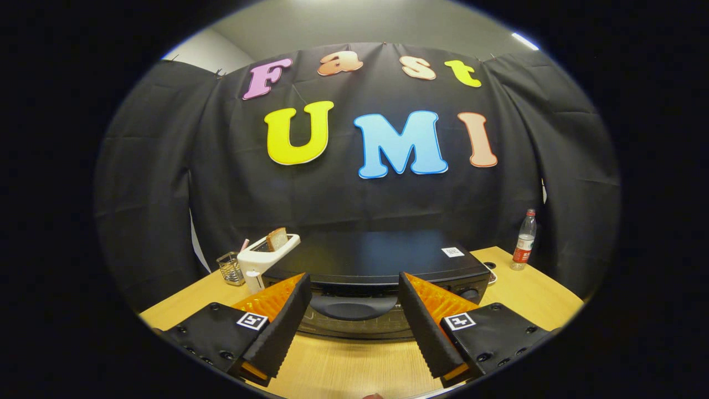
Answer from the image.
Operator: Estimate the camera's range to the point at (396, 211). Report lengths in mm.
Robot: The camera is 646 mm from the point at (396, 211).
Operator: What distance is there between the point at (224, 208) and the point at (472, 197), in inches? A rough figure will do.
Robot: Straight line: 43 in.
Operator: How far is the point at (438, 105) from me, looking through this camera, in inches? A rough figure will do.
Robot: Around 24 in.
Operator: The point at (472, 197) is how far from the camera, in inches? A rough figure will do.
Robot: Around 25 in.
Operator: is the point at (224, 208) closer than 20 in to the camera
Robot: No
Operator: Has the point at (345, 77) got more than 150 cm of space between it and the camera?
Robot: No
